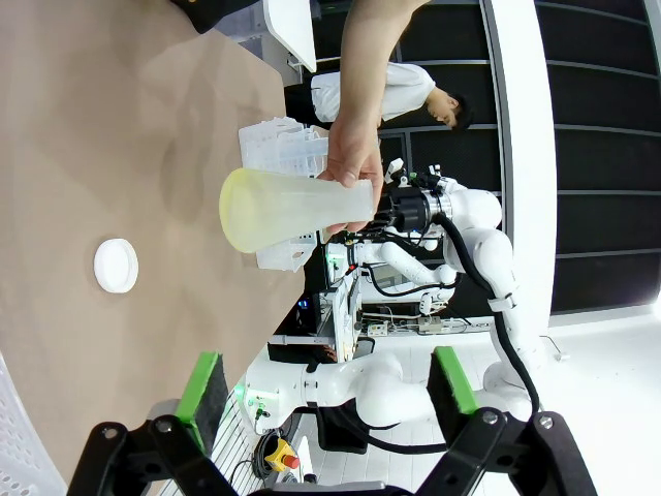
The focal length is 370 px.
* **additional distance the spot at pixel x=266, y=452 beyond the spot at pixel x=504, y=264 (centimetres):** 31.0
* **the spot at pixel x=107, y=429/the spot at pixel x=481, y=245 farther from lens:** spot at pixel x=481, y=245
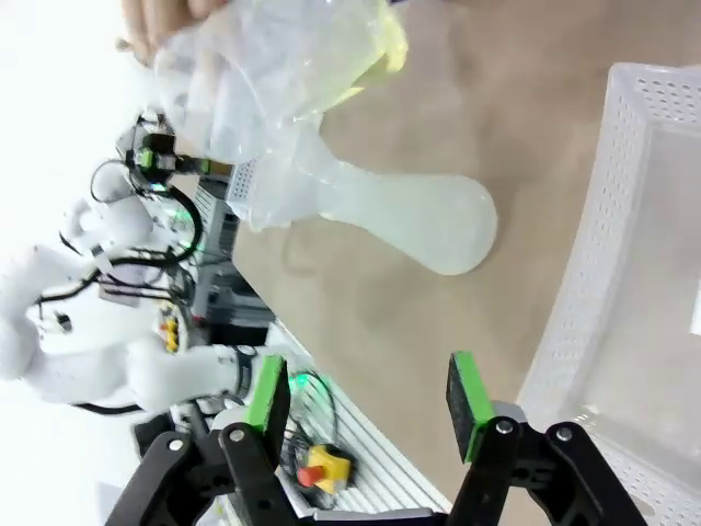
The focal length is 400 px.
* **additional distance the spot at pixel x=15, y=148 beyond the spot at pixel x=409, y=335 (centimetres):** 189.8
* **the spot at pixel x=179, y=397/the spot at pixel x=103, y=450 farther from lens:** spot at pixel x=103, y=450
